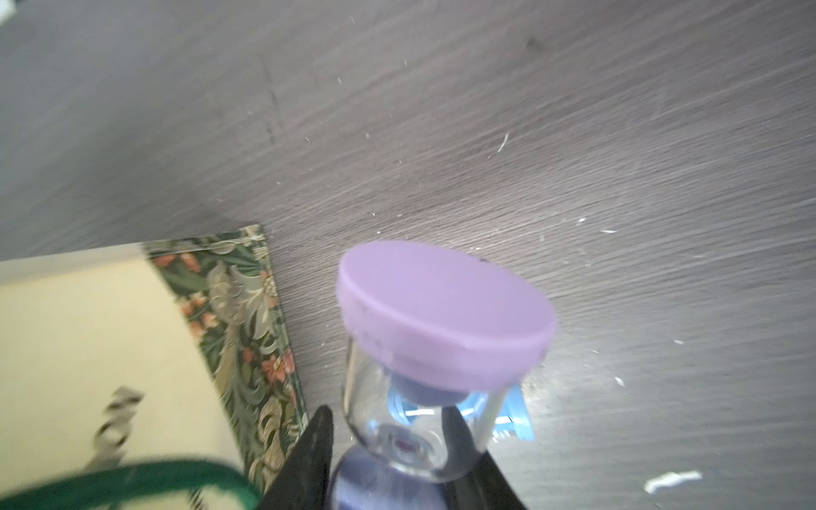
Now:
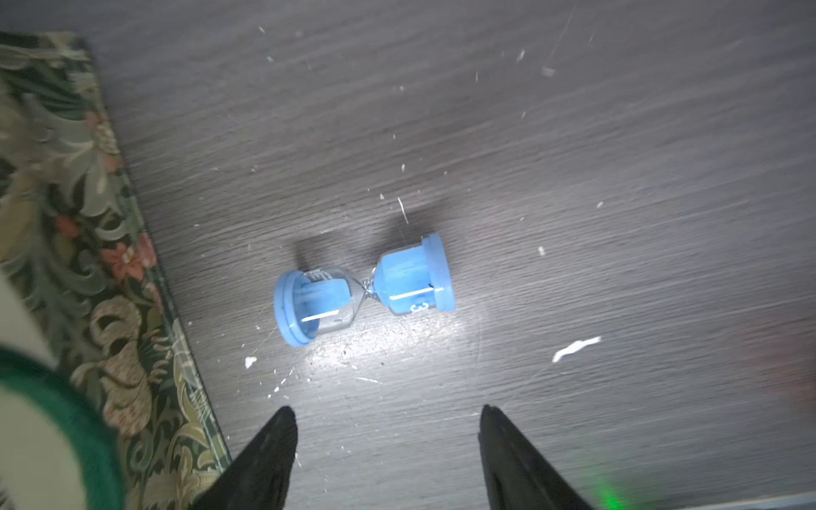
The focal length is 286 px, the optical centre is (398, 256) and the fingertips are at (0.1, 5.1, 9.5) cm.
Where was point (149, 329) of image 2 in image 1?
[286, 419]
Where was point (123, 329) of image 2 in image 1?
[273, 423]
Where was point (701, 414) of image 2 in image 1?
out of view
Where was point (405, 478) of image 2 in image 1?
out of view
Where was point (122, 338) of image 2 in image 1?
[272, 430]
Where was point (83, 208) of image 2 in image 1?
[254, 335]
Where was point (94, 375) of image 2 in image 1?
[259, 467]
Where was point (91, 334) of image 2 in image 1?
[258, 435]
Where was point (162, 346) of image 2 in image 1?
[293, 432]
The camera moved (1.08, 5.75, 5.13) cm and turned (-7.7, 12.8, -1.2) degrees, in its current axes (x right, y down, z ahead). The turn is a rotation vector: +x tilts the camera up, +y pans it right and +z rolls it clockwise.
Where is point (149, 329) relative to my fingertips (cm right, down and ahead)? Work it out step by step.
Match in image 1: (286, 419)
Lens distortion: small
With the camera's turn undone = (286, 419) rotated by (7.7, -12.8, 1.2) degrees = (212, 384)
Parallax in x = 212 - 149 = 63 px
Pixels from centre = 212 - 398 = -186 px
Depth = (focal length · move right - pixels from centre · move ahead) / parallax = (286 · 1.08 - (-186) · 5.13) / 63 = (308.88 - (-954.18)) / 63 = 1263.06 / 63 = 20.0 cm
Right of the camera ≈ -17.5 cm
Down from the camera ≈ 4.8 cm
Offset = (right, down, depth) - fingertips = (-17.5, 4.8, 20.0) - (0.1, 5.1, 9.5) = (-17.6, -0.3, 10.5) cm
Would the fingertips close on that exact spot? no
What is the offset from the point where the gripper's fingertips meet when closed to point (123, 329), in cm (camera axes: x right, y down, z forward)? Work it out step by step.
Match in image 1: (273, 423)
Lens distortion: small
With the camera's turn undone = (273, 423) rotated by (7.7, -12.8, 1.2) degrees = (196, 389)
Parallax in x = 196 - 123 = 73 px
Pixels from centre = 196 - 398 = -202 px
Depth = (focal length · move right - pixels from centre · move ahead) / parallax = (286 · 1.08 - (-202) · 5.13) / 73 = (308.88 - (-1036.26)) / 73 = 1345.14 / 73 = 18.4 cm
Right of the camera ≈ -17.8 cm
Down from the camera ≈ 4.4 cm
Offset = (right, down, depth) - fingertips = (-17.8, 4.4, 18.4) - (0.1, 5.1, 9.5) = (-17.9, -0.7, 8.9) cm
Would the fingertips close on that exact spot? no
